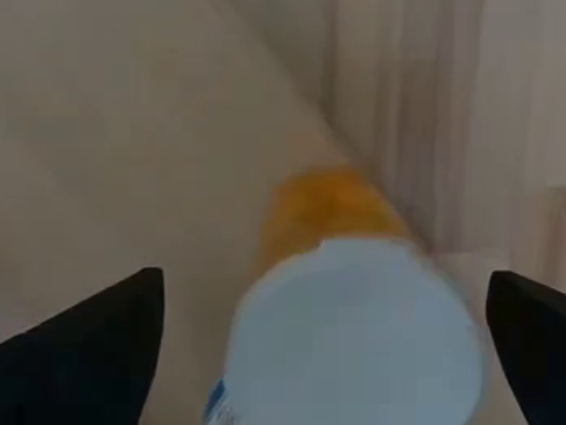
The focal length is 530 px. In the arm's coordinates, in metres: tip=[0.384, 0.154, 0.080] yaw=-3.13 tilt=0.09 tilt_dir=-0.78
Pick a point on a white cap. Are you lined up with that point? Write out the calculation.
White cap: pixel (355, 357)
Where the gripper would land: (338, 297)
Offset right in the image ~ 0.003 m
Offset up in the image ~ 0.001 m
Image right, in the arm's axes = (cos(yaw), sin(yaw)) = (cos(-3.13), sin(-3.13)) = (-1.000, -0.012)
Image up, in the arm's axes = (-sin(yaw), cos(yaw)) = (0.012, -1.000)
Move = offset right * image right + offset up * image up = 0.003 * (-1.000, -0.012) + 0.001 * (0.012, -1.000) = (-0.003, -0.001) m
Target = tip + move = (0.384, 0.154) + (-0.003, -0.001) = (0.381, 0.153) m
Length of the move = sqrt((-0.003)**2 + (-0.001)**2) = 0.003 m
Lined up (within 0.02 m)? 0.003 < 0.02, so yes
